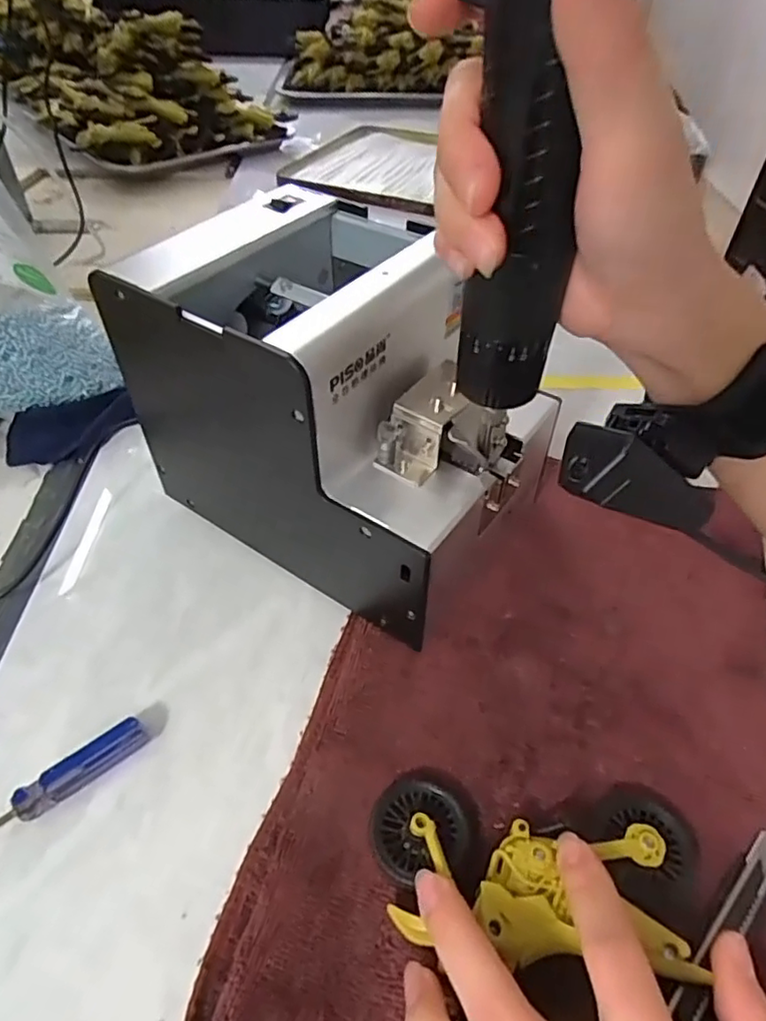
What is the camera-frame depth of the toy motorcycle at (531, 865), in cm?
22.5
